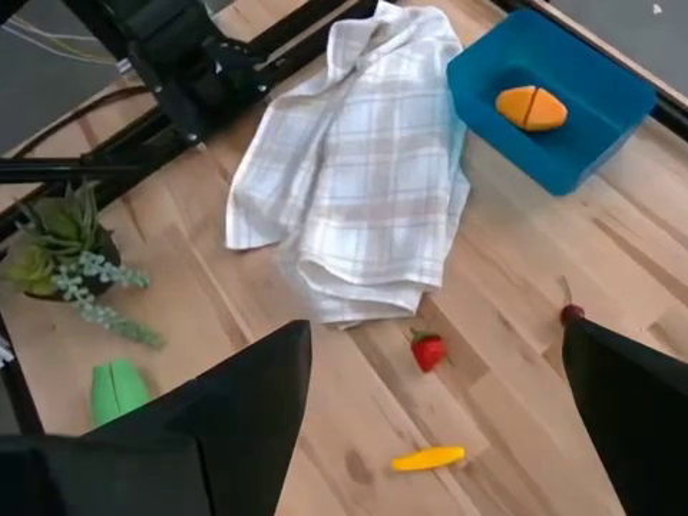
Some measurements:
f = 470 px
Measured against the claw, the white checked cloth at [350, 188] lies left.
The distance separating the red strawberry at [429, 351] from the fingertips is 13 inches.
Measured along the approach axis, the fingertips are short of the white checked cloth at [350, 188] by 16 inches.
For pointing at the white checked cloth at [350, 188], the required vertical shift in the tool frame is down.
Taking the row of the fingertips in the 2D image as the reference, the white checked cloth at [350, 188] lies above it.
